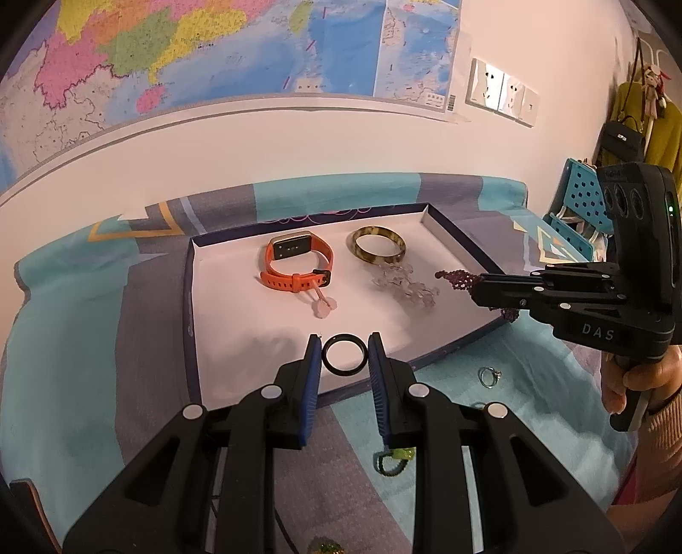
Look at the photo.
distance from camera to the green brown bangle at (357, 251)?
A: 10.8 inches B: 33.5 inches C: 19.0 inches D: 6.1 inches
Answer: A
